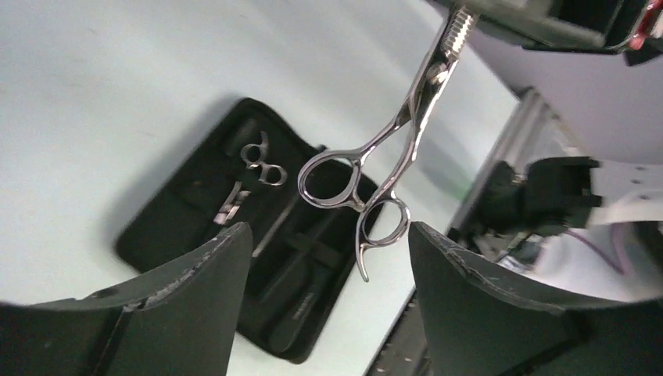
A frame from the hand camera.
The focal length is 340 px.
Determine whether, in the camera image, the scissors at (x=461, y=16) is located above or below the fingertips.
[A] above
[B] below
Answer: [A] above
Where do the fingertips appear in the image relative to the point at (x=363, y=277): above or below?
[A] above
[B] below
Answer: [A] above
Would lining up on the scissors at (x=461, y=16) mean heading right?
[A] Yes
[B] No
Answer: [A] Yes
